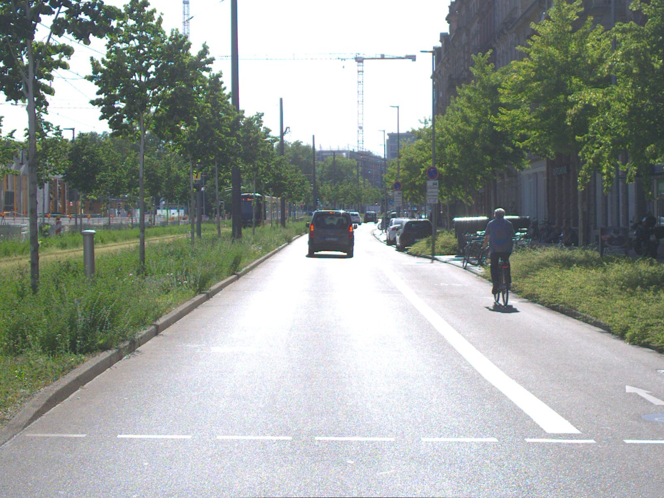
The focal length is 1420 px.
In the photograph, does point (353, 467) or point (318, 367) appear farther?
point (318, 367)

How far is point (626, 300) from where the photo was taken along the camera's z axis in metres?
22.3

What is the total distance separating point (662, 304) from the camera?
1960 cm

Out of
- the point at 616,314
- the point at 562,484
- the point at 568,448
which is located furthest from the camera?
the point at 616,314

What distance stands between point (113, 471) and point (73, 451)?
90 cm

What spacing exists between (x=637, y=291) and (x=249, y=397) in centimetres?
1205

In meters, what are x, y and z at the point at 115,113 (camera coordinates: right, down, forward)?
(-4.09, -2.55, 26.88)

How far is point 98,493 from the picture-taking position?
7.79 m

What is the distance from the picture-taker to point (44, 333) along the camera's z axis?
14521mm

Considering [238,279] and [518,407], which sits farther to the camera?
[238,279]

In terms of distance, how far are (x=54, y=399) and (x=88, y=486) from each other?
3261 mm

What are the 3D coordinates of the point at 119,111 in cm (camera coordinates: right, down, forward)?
(-399, -255, 2666)

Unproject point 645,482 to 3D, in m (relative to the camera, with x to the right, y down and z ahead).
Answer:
(1.86, 1.38, 8.43)

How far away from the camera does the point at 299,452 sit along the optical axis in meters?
9.32

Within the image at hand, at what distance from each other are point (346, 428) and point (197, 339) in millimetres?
7391

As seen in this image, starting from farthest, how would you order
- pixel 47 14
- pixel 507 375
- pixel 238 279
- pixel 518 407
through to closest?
1. pixel 238 279
2. pixel 47 14
3. pixel 507 375
4. pixel 518 407

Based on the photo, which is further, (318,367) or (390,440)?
(318,367)

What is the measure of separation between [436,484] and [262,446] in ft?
5.88

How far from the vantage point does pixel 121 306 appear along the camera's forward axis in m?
15.8

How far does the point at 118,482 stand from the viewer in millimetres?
8175

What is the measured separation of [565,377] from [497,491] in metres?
6.40

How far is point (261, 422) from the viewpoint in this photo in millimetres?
10790

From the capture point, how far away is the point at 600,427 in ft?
35.3
